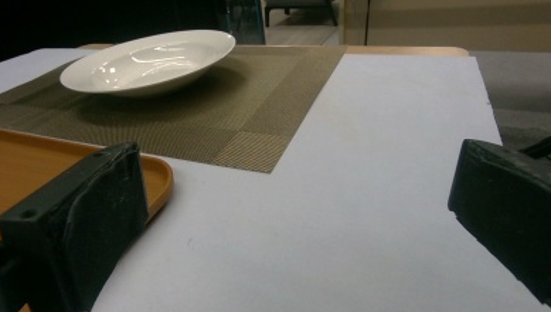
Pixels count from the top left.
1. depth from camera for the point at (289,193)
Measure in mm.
207 mm.
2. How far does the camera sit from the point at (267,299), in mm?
147 mm.
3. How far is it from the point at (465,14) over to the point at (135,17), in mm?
1383 mm.
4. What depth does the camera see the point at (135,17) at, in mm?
1293 mm.
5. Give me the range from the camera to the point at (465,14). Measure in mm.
1275 mm.
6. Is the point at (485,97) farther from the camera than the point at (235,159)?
Yes.
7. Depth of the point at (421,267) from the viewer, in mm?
151 mm.
